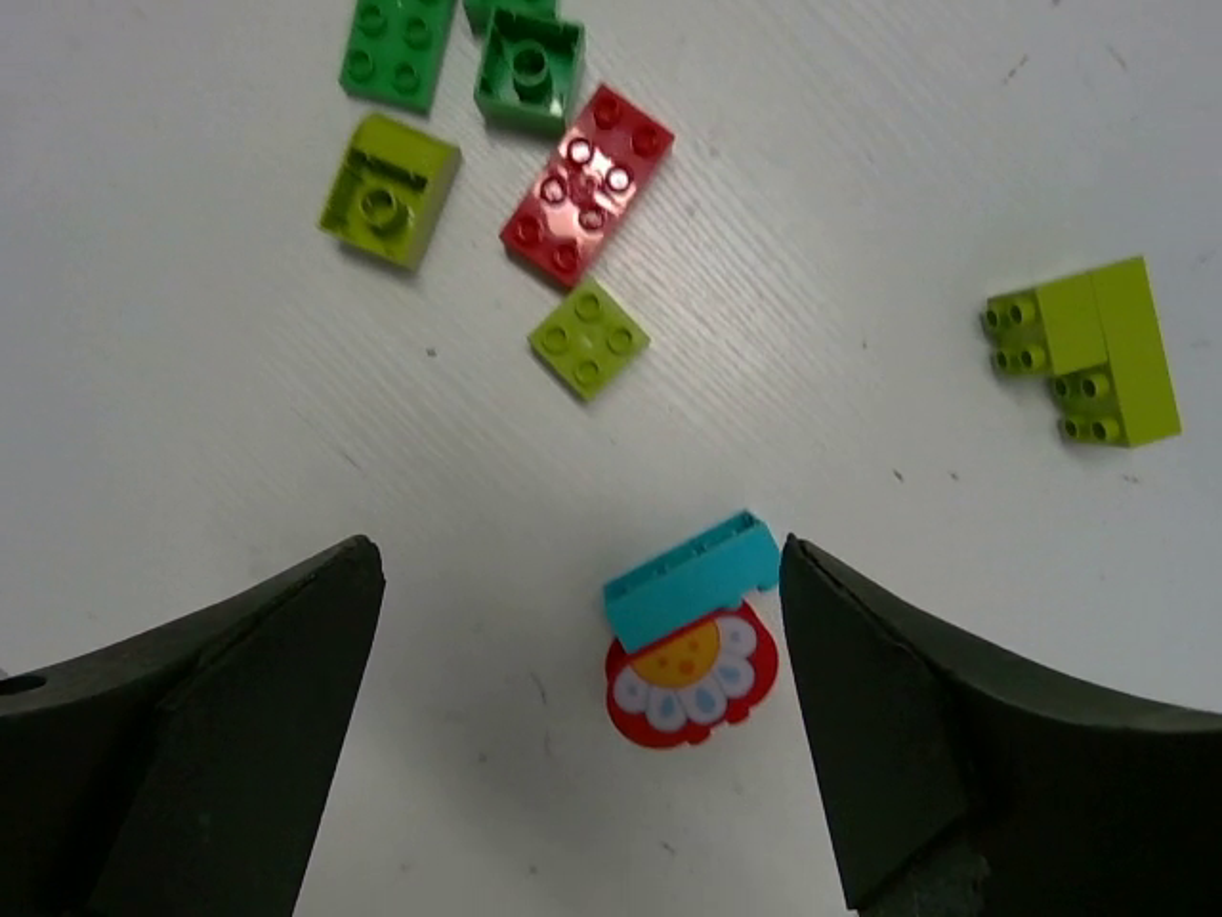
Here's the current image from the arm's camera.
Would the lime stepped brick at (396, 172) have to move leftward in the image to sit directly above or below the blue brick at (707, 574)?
No.

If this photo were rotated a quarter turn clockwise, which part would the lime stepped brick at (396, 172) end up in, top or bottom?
Top.

